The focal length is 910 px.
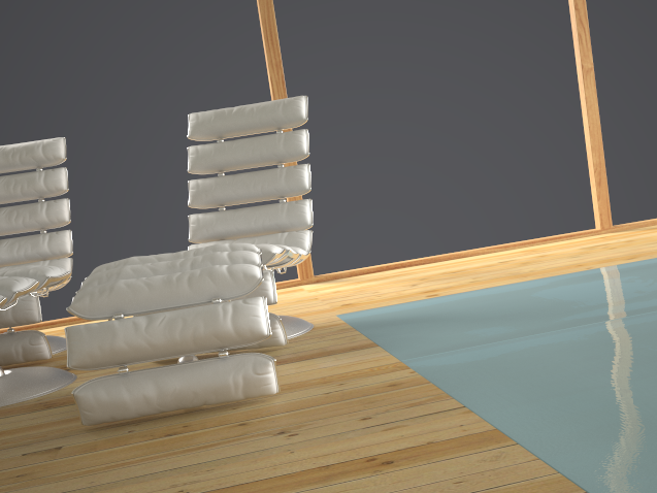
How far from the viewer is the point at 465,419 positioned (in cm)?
217

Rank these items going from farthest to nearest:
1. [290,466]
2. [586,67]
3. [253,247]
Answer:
[586,67] → [253,247] → [290,466]

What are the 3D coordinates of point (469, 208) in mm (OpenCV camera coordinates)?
(839, -224, 5387)

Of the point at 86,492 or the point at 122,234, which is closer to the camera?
the point at 86,492

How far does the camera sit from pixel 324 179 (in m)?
5.22

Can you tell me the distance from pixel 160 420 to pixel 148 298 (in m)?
0.35

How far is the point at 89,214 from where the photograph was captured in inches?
197

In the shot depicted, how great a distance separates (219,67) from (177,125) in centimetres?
39

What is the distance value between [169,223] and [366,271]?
1140 mm

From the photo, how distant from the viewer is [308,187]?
12.9ft

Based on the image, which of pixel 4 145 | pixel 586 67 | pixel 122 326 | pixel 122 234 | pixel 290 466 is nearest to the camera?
pixel 290 466

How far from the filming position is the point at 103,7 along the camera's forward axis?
16.3 ft

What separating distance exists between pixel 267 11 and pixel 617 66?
215 centimetres

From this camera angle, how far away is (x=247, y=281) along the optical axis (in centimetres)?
270

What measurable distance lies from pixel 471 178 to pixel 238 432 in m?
3.32

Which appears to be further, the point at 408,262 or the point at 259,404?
the point at 408,262

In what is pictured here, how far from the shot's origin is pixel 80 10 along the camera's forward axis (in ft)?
16.2

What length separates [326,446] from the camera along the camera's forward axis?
2136mm

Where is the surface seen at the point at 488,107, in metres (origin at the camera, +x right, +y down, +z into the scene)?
(0.95, -0.82, 5.37)

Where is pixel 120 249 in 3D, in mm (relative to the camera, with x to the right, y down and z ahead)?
(-1127, 14, 5043)

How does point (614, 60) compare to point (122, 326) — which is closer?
point (122, 326)

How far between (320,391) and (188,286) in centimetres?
49

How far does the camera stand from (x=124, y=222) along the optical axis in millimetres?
5039
